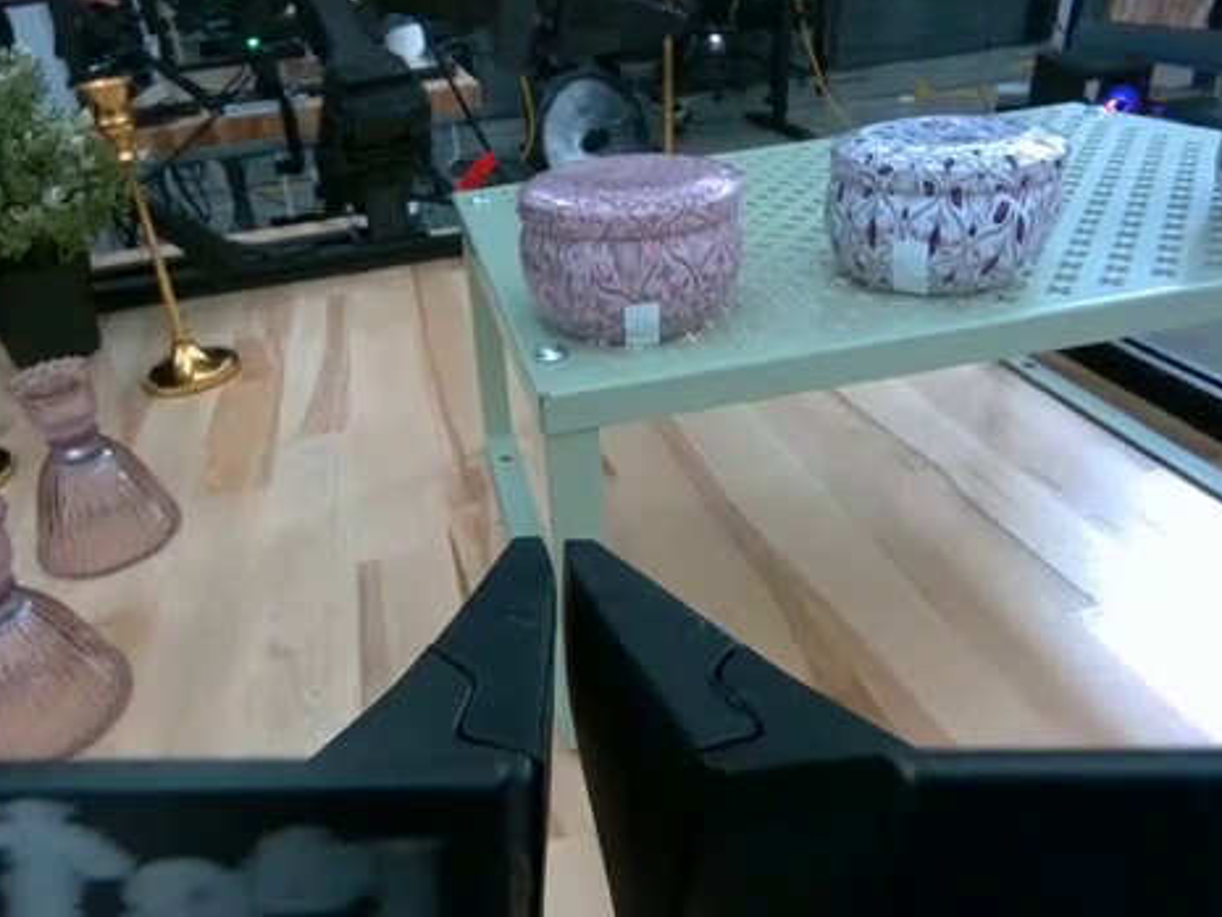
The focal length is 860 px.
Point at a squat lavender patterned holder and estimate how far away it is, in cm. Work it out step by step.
Location: (632, 216)
Edge pixels: (521, 249), (742, 249)
Apparent span = 742 - 521 = 221 px
Real span ~ 5.9 cm
Depth = focal length * real span / apparent span = 860 * 5.9 / 221 = 23.0 cm
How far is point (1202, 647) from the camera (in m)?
0.294
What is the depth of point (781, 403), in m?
0.464
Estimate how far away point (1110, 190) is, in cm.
30.5
